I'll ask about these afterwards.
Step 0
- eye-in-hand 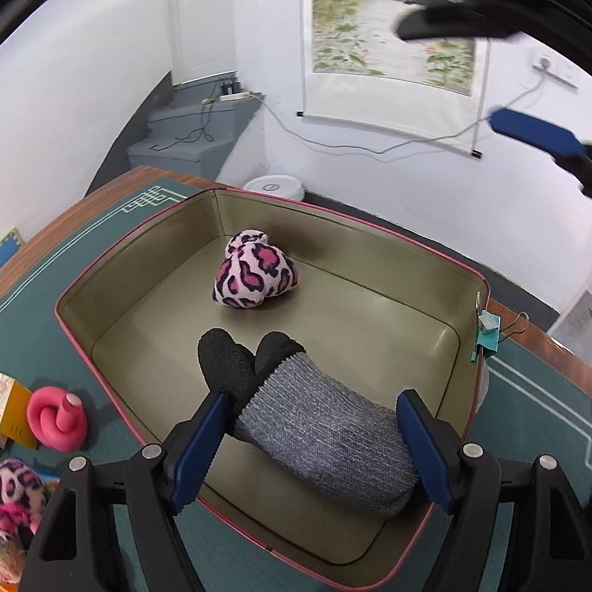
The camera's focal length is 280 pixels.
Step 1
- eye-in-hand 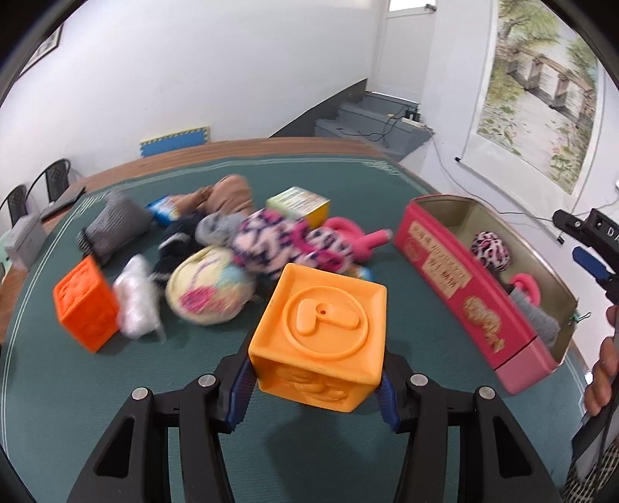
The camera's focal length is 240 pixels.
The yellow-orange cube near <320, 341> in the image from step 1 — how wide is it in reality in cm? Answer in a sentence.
A grasp on the yellow-orange cube near <320, 341> in the image from step 1 requires a jaw opening of about 5.2cm.

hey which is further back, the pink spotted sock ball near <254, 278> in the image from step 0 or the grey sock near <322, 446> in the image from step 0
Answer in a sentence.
From the camera's viewpoint, the farther of the pink spotted sock ball near <254, 278> in the image from step 0 and the grey sock near <322, 446> in the image from step 0 is the pink spotted sock ball.

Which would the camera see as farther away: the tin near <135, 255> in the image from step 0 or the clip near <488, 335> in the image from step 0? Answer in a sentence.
Of the tin near <135, 255> in the image from step 0 and the clip near <488, 335> in the image from step 0, the more distant from the viewpoint is the tin.

